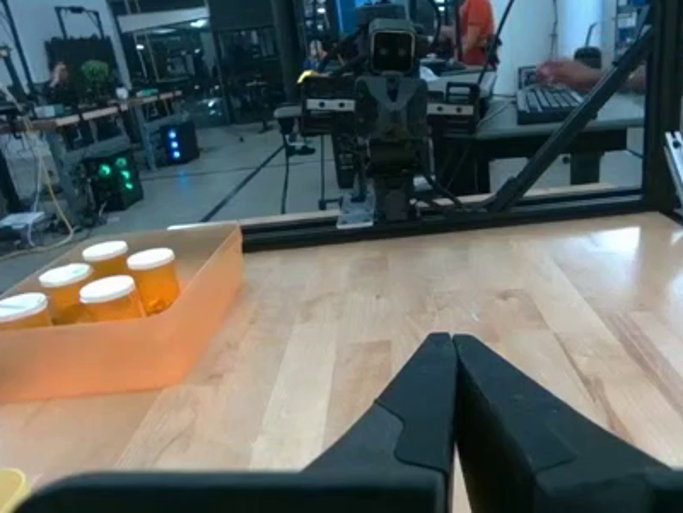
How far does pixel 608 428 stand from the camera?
33.4cm

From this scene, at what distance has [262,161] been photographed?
4.809 m

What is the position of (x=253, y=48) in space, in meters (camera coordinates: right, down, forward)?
(-0.740, -1.782, 4.877)

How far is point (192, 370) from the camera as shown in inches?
19.30

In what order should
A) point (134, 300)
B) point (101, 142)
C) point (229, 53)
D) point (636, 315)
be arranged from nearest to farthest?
1. point (636, 315)
2. point (134, 300)
3. point (101, 142)
4. point (229, 53)

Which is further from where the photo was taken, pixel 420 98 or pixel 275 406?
pixel 420 98

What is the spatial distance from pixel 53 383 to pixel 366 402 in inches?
10.21

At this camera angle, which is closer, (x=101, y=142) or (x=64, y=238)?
(x=64, y=238)

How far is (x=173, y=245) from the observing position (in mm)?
683

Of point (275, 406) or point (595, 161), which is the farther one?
point (595, 161)

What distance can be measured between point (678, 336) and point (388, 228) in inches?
15.88

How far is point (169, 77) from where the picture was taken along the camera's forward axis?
4936 millimetres

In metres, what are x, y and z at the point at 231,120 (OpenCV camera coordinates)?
(-0.958, -1.202, 5.051)

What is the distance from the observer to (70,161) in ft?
13.501

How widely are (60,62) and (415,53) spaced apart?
14.618 feet

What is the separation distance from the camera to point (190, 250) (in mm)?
681

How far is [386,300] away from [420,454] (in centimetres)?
51.0

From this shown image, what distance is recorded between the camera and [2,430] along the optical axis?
44.9 centimetres

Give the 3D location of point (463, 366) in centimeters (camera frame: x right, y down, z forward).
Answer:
(2.0, 1.8, 8.8)

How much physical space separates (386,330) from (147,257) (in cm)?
26.0

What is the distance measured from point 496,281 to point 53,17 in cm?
500.7

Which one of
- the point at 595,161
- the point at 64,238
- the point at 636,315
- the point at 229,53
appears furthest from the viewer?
the point at 229,53

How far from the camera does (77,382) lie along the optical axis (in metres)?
0.470
